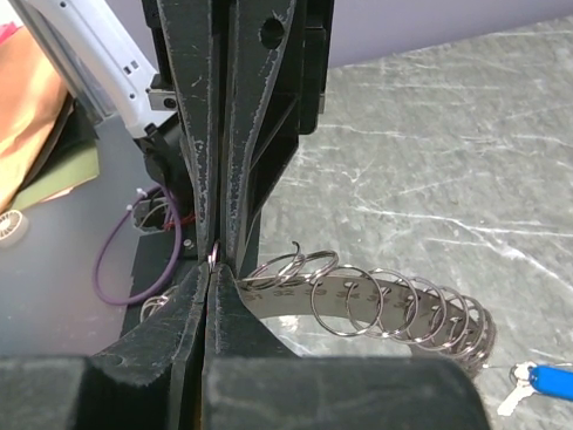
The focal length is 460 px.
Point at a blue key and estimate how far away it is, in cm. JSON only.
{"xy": [550, 381], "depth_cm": 36.4}
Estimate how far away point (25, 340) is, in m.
0.575
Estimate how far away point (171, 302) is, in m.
0.107
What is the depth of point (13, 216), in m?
0.727
